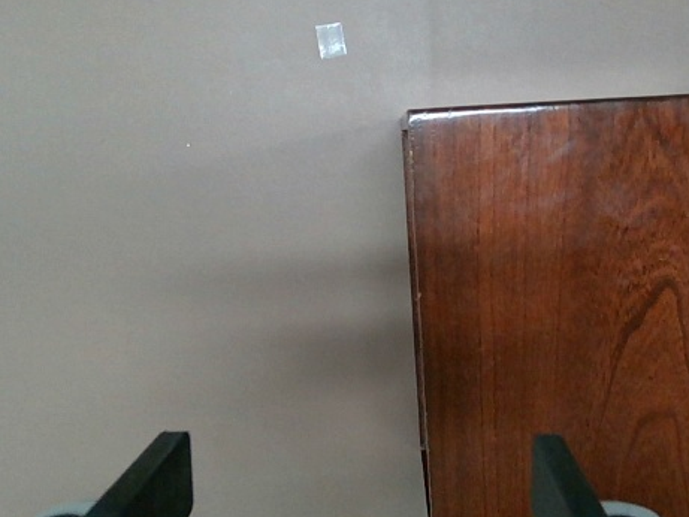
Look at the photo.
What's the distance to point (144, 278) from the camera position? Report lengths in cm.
approximately 58.9 centimeters

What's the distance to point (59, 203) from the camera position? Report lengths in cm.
approximately 57.9 centimeters

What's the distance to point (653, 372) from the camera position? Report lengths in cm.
approximately 36.0 centimeters

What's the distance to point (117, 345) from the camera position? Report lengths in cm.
approximately 60.5 centimeters

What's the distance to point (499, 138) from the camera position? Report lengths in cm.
approximately 33.5 centimeters

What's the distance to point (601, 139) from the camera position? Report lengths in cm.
approximately 33.1 centimeters

